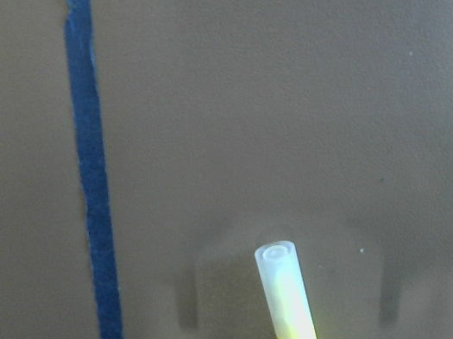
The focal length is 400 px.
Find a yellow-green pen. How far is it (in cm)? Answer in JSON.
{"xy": [275, 257], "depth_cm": 15.3}
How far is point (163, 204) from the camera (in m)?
0.153
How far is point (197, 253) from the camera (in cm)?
15.8
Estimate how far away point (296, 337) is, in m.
0.156
